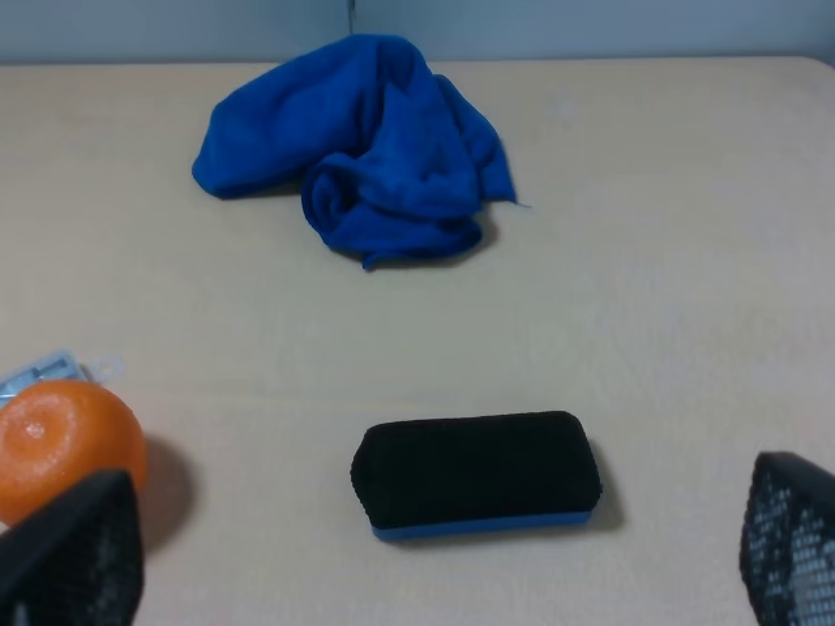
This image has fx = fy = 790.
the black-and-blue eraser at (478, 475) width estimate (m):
0.058
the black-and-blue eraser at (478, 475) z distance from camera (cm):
39.1
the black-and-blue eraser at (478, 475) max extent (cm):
12.2
